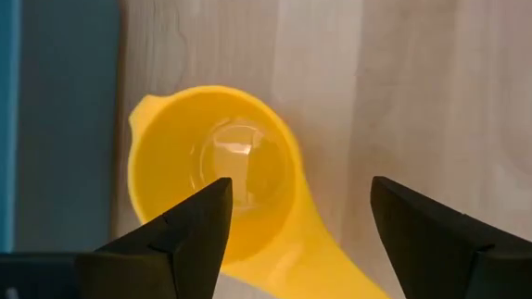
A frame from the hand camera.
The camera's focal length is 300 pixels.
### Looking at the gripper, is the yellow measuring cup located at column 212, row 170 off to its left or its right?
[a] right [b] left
[b] left

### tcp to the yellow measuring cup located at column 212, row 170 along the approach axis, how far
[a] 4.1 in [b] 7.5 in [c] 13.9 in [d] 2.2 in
[d] 2.2 in

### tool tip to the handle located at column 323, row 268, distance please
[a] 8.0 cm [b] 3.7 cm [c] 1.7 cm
[b] 3.7 cm

